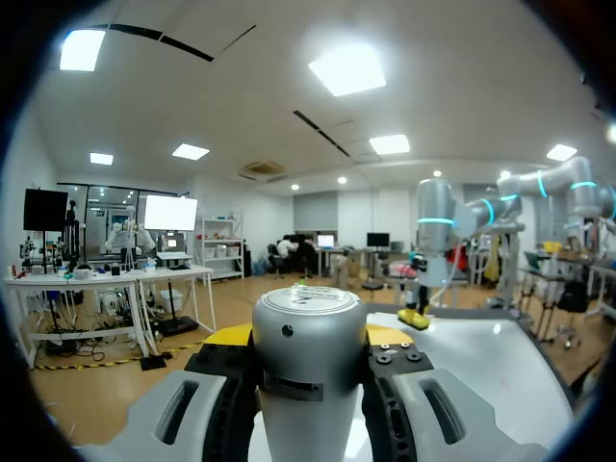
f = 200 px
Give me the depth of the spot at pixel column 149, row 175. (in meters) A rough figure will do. 3.8
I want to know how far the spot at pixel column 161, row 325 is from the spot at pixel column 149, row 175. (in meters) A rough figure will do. 4.1
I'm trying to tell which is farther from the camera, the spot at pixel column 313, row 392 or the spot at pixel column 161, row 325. spot at pixel column 161, row 325
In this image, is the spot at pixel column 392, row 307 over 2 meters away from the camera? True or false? False
